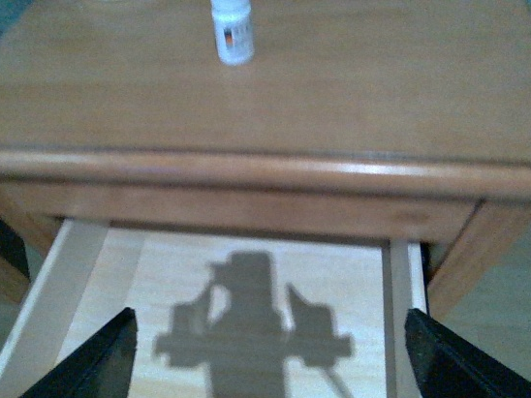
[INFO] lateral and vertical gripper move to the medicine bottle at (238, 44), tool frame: Left 0.8 cm, up 5.1 cm.
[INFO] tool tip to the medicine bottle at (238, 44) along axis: 25.1 cm.
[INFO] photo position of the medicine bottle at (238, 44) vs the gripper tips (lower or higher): Higher.
